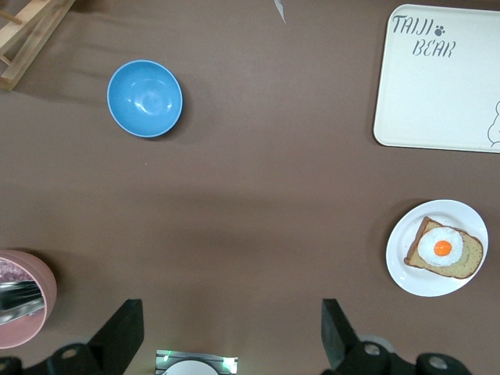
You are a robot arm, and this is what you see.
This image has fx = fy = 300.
How wide should I open the fingers to get around the blue bowl at (144,94) in inches? Just the number.
5
what is distance of the white plate at (424,283) to the camera
[inches] Just the number.
26
Checking: how far is the tray at (438,101) from my camera right now in inches? Just the number.
24
